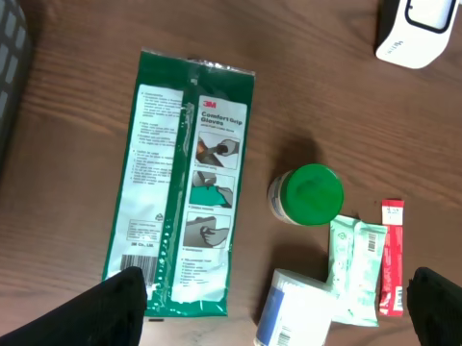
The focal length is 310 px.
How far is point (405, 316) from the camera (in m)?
0.434
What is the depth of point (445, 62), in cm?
50.6
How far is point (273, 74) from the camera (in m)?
0.424
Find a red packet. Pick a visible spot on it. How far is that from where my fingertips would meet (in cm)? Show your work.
Where the fingertips would meet: pixel (273, 283), depth ≈ 9.5 cm
Red packet: pixel (391, 299), depth ≈ 42.0 cm
Ahead = object depth − fingertip depth = 42.0 − 9.5 = 32.5 cm
Right of the fingertips ≈ 15.6 cm
Down from the fingertips ≈ 13.6 cm
Total distance = √(ahead² + right² + down²) = √(32.5² + 15.6² + 13.6²) = 38.5 cm
